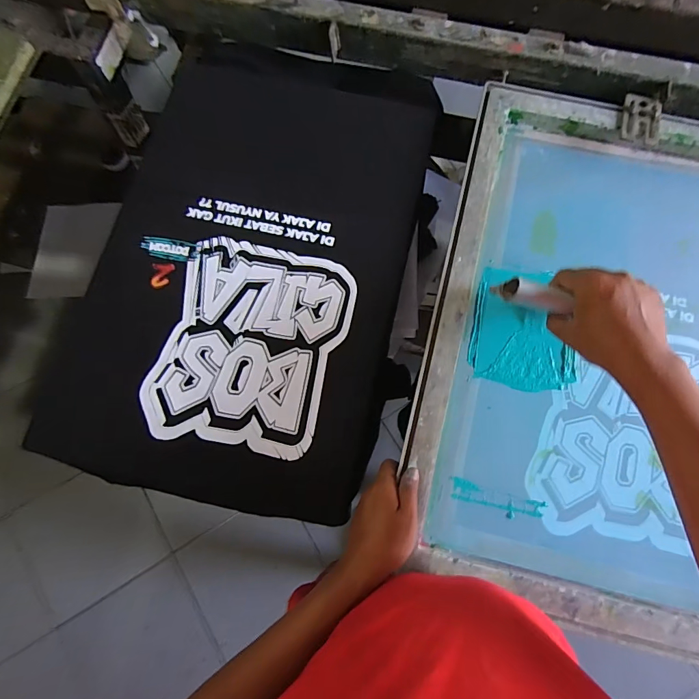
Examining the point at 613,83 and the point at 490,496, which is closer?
the point at 490,496

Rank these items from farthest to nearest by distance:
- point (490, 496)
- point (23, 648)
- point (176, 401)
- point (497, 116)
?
point (23, 648) → point (497, 116) → point (176, 401) → point (490, 496)

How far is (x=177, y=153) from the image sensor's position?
1.951 feet

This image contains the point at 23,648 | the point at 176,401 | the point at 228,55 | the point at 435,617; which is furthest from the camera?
the point at 23,648

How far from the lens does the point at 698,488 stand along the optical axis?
285mm

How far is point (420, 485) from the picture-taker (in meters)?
0.440

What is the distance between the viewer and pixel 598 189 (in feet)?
1.795

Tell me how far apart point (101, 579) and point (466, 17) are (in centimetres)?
179.7

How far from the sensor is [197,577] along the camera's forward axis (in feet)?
4.177

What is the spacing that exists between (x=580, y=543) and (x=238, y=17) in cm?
86.0

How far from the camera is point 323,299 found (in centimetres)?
53.6

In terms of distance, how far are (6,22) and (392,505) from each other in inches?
37.58

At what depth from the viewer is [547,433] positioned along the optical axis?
0.471 m

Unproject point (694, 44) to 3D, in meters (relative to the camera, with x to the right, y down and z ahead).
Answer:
(0.524, -0.461, 0.593)

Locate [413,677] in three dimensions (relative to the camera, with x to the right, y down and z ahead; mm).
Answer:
(43, 221, 259)

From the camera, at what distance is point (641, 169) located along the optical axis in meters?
0.554

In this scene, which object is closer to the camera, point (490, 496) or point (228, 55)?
point (490, 496)

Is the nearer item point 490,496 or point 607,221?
point 490,496

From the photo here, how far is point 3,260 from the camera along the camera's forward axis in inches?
52.57

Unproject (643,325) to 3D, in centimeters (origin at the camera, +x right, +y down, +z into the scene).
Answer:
(25.4, -2.0, 33.1)

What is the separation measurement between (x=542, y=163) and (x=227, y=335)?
1.636ft

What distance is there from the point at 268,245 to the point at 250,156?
0.156m

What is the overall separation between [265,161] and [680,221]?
1.927 ft
